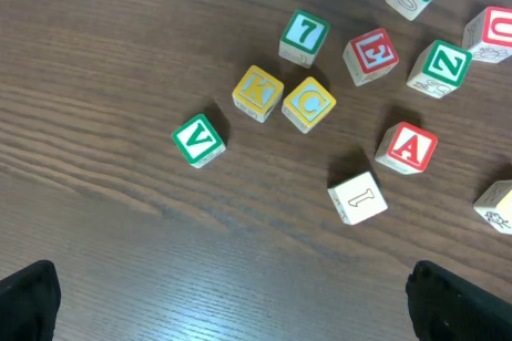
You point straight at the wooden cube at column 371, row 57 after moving 0.108 m to the right and 0.019 m up.
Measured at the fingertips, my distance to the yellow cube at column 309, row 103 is 0.202 m.
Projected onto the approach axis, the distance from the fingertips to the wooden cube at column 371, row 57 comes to 0.208 m.
